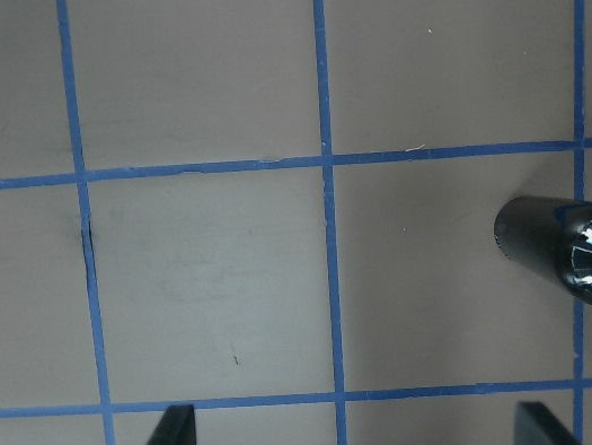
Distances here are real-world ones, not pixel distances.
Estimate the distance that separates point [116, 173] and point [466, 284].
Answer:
The distance is about 36.1 cm.
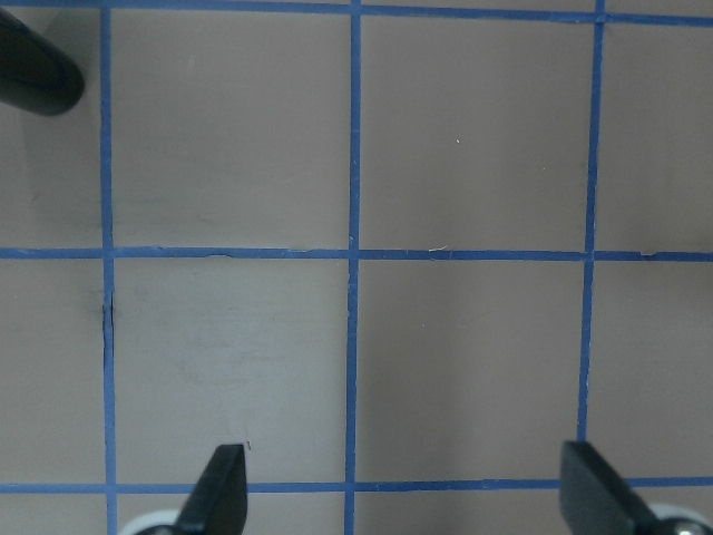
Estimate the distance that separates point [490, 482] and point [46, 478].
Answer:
The distance is about 45.3 cm.
